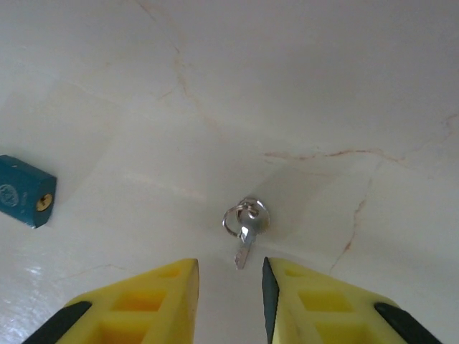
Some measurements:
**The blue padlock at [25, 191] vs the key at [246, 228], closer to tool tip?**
The key.

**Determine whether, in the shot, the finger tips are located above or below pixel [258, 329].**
Above.

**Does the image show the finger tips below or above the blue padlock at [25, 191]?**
Below.

